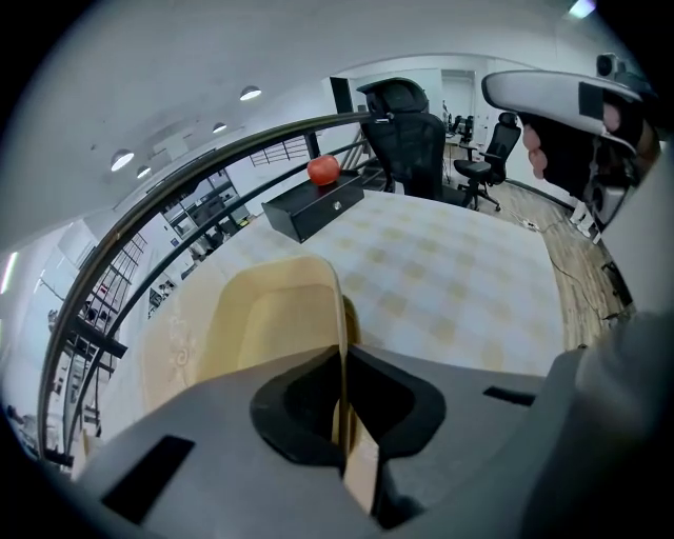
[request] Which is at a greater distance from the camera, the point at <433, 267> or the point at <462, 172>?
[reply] point at <462, 172>
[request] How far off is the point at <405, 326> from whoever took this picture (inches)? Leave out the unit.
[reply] 7.4
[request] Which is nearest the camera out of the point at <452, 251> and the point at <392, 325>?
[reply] point at <392, 325>
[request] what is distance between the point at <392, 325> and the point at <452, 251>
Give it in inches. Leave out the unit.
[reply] 7.1
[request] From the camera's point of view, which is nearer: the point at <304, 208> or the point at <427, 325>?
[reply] point at <427, 325>
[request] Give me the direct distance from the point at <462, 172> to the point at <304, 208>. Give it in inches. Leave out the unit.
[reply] 80.9
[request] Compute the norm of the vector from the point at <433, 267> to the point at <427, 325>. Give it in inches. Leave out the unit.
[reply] 4.0
